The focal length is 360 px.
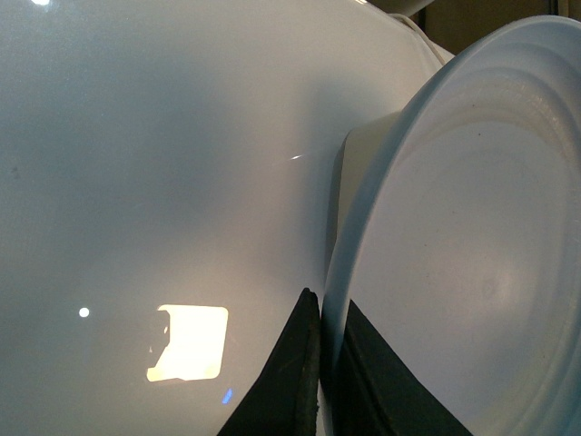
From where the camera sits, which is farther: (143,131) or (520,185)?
(143,131)

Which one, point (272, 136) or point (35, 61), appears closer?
point (35, 61)

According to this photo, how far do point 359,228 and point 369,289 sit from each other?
4.0 cm

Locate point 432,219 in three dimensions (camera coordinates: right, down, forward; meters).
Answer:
(0.052, -0.001, 0.131)

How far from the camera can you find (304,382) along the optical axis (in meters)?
0.067

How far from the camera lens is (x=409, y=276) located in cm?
12.7

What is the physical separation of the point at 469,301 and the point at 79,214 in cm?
32.4

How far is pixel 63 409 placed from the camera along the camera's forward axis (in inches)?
12.25

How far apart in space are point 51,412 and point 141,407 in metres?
0.073

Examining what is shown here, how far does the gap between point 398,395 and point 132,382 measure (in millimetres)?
345

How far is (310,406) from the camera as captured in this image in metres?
0.063

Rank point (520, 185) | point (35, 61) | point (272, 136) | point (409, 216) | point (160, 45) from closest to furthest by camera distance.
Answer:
point (409, 216)
point (520, 185)
point (35, 61)
point (160, 45)
point (272, 136)

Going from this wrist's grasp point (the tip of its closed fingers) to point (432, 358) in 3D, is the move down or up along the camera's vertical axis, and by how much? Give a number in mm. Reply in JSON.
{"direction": "down", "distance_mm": 31}

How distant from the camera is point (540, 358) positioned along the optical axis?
7.21 inches

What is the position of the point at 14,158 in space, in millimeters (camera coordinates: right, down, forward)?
(-235, -55, 306)

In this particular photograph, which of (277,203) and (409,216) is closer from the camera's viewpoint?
(409,216)

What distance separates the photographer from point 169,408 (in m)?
0.356

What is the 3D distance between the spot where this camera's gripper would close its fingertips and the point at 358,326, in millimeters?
21

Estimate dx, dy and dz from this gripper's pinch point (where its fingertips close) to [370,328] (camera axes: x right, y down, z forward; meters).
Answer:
(0.009, 0.002, -0.021)

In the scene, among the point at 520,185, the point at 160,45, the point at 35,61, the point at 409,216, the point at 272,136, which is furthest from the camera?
the point at 272,136

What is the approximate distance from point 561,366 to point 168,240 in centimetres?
32.7

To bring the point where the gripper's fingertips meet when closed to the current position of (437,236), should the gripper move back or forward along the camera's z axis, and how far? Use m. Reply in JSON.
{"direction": "forward", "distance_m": 0.031}

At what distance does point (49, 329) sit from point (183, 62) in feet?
0.964

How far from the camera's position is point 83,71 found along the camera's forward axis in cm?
34.0

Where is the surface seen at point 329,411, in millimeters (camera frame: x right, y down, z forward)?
(10, 46, 87)

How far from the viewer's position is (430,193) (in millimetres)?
129

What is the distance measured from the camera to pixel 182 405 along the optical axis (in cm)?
36.3
